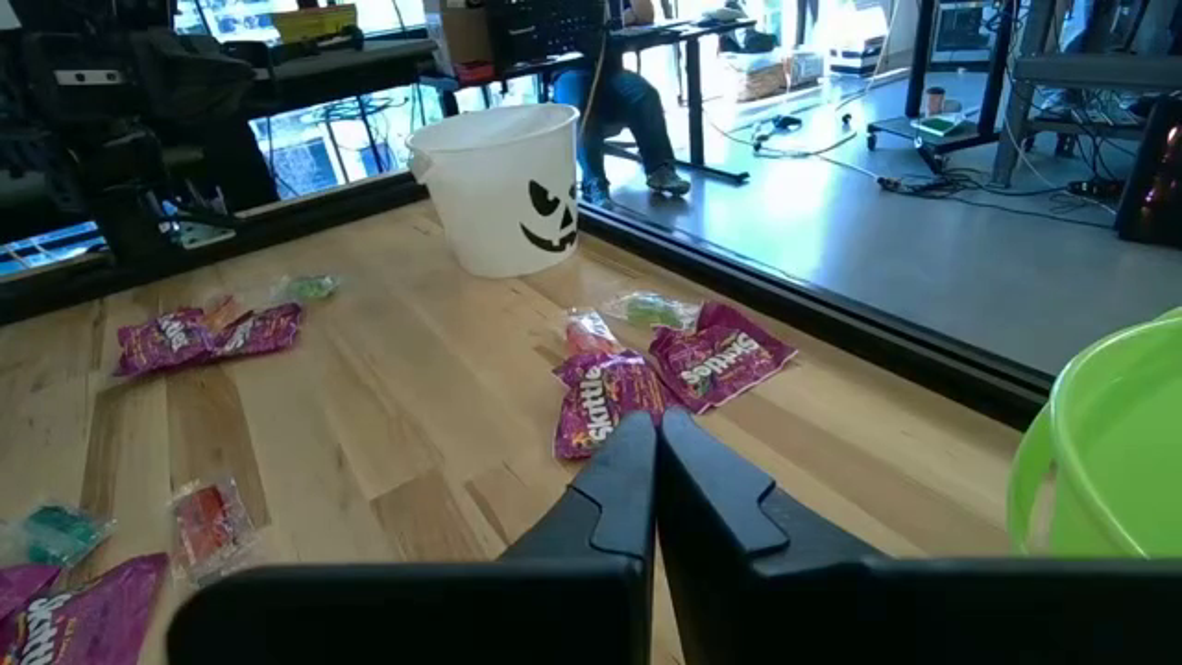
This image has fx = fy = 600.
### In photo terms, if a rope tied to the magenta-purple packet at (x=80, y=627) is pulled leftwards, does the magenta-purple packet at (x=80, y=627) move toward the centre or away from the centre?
away from the centre

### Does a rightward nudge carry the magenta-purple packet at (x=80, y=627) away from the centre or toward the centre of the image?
toward the centre

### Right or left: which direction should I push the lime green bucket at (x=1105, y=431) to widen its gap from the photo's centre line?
right

